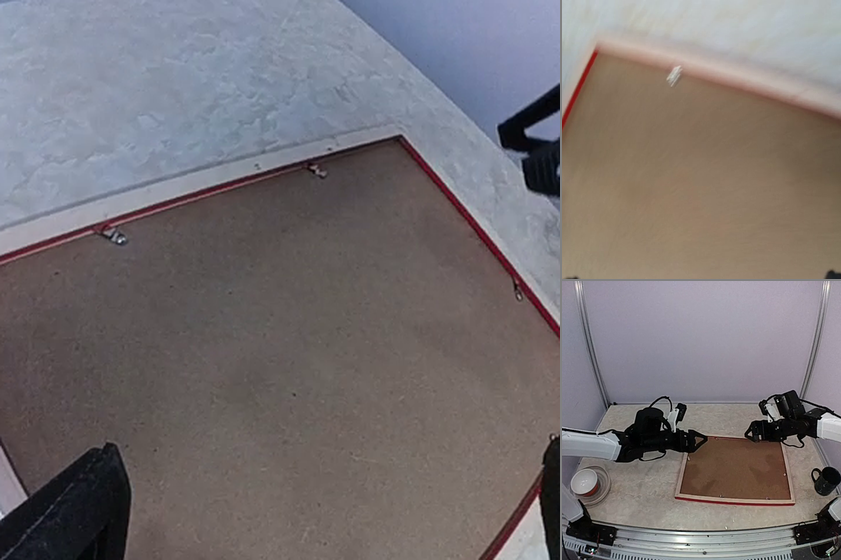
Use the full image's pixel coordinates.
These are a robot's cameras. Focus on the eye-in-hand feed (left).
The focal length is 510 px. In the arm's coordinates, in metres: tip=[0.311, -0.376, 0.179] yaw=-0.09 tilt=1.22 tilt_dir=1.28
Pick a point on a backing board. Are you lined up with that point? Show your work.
Backing board: at (267, 343)
Spot straight below the gripper: (169, 536)
Error right in the picture ≈ 0.044 m
Error up in the picture ≈ 0.117 m
Picture right, in the arm's axes = (cos(yaw), sin(yaw)) = (cos(-0.09), sin(-0.09)) = (0.996, -0.090)
Picture up, in the arm's axes = (-sin(yaw), cos(yaw)) = (0.090, 0.996)
Move = error right × picture right + error up × picture up = 0.044 × (0.996, -0.090) + 0.117 × (0.090, 0.996) = (0.054, 0.113) m
New position = tip + move = (0.311, -0.376) + (0.054, 0.113) = (0.365, -0.263) m
Length of the move = √(0.054² + 0.113²) = 0.125 m
Lined up (within 0.02 m)? 0.125 ≥ 0.02, so no
